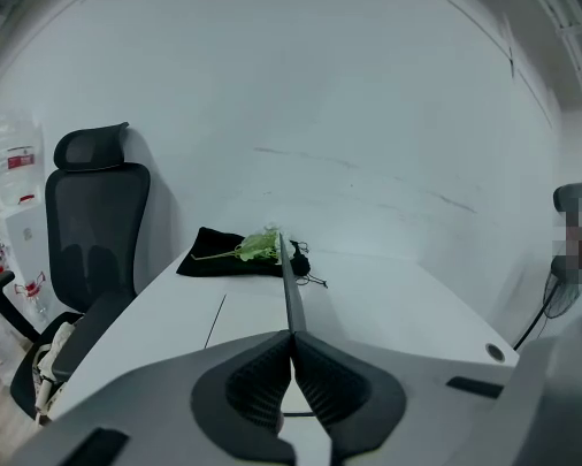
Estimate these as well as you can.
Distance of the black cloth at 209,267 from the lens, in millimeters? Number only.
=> 394
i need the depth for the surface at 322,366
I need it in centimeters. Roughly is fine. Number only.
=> 7
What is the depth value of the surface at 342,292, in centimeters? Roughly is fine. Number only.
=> 40
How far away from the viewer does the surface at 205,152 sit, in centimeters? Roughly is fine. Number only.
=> 51
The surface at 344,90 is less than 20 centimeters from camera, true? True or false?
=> false
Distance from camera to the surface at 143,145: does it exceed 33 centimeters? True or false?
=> true
